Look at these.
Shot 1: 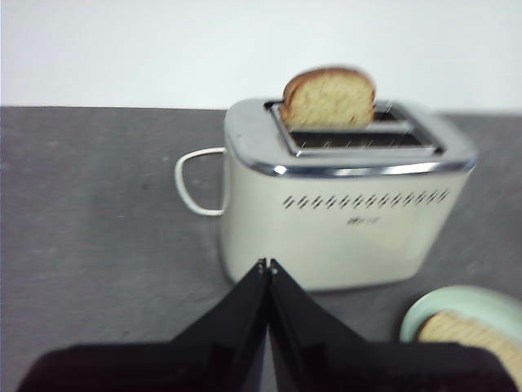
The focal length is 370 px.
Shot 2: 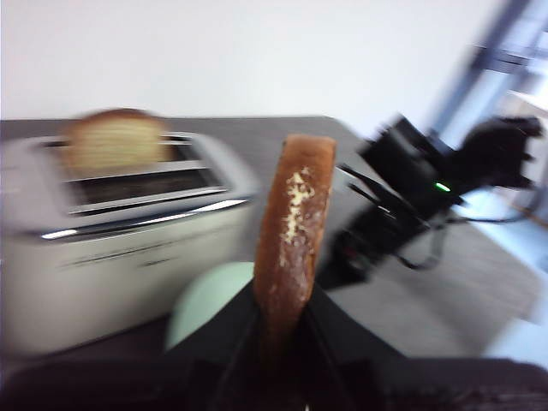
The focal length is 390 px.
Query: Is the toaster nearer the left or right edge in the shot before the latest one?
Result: right
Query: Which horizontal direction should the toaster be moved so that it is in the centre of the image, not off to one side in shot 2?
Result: right
